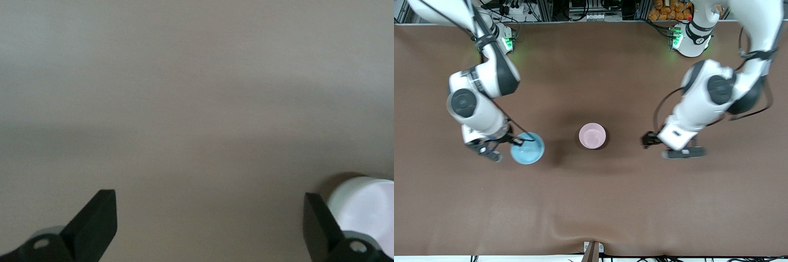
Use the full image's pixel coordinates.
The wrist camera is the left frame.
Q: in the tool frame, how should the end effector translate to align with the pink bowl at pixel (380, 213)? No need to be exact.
21cm to the right and 13cm down
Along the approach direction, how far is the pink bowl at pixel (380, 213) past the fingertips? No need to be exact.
roughly 25cm
